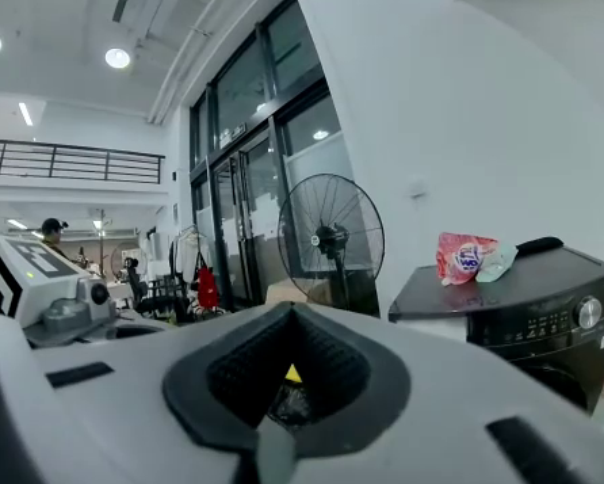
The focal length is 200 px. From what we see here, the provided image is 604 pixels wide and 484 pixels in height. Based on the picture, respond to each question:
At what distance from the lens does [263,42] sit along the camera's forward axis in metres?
2.23

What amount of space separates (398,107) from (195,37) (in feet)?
13.08

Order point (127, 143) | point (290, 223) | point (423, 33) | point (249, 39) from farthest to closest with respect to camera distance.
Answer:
point (127, 143) > point (249, 39) > point (290, 223) > point (423, 33)

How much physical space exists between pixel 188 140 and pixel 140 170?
1466 millimetres

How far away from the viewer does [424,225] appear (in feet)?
3.69

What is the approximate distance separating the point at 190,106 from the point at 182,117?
0.42 metres

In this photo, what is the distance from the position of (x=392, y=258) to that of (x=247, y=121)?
8.108ft

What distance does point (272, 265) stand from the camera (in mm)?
2534

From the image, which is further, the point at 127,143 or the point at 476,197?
the point at 127,143

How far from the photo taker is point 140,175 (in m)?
3.82

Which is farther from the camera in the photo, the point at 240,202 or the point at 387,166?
the point at 240,202

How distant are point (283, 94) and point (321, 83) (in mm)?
508

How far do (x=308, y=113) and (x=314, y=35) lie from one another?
0.82 metres

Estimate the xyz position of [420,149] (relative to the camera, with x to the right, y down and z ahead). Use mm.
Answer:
(724, -528, 1055)

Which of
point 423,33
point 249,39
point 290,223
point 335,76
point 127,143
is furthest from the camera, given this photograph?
point 127,143

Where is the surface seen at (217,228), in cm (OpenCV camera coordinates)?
(-138.9, -19.6, 320.2)

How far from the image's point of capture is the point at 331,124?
1.84m

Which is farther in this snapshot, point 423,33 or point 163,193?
point 163,193

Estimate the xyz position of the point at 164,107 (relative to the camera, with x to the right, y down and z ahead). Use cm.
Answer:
(-339.7, -317.0, 369.8)

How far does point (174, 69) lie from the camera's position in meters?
2.82

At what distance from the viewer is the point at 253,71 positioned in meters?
2.49

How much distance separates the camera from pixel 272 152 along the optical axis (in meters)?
2.23

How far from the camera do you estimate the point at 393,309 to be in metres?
0.55
